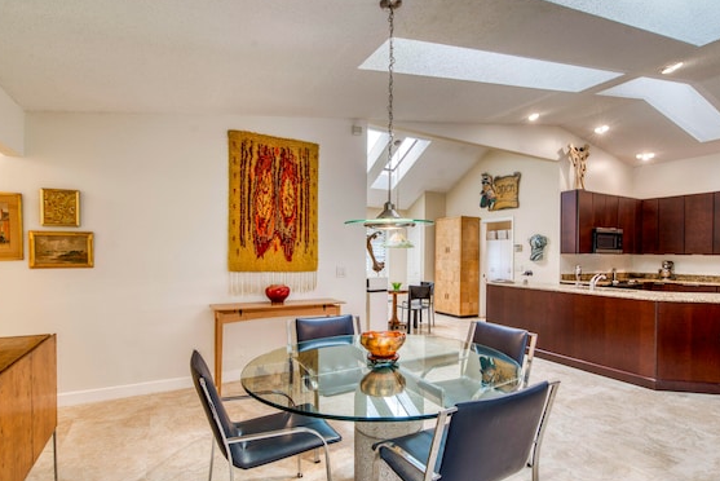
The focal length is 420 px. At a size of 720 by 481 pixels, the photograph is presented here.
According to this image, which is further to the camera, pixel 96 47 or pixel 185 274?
pixel 185 274

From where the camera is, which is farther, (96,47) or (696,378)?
(696,378)

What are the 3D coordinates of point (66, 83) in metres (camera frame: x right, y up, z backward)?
(-2.03, 1.09, -2.97)

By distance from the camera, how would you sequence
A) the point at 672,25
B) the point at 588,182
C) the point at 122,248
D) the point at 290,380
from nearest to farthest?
the point at 290,380
the point at 672,25
the point at 122,248
the point at 588,182

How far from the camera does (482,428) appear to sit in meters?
1.44

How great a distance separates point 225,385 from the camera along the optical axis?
3990 millimetres

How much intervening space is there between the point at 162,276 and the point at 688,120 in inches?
261

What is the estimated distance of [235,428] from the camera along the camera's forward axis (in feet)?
6.69

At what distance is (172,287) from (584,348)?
427 centimetres

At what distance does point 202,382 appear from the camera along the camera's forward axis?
1729 millimetres

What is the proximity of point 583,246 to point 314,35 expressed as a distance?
4.97m

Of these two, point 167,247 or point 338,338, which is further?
point 167,247

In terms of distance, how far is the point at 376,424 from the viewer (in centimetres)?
217

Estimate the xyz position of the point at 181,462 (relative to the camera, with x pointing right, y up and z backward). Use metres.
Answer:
(-1.08, -1.34, -2.59)

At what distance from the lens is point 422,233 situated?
28.6 ft

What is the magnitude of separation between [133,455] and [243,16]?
8.81 ft

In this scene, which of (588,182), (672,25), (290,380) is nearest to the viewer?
(290,380)

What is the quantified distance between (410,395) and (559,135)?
17.8 ft

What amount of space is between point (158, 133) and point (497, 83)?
10.2ft

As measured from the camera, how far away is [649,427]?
119 inches

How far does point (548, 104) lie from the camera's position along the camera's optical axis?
4.65 m

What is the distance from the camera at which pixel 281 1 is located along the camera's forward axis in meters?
2.12

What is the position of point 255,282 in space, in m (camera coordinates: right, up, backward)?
(-1.03, -0.42, -4.18)
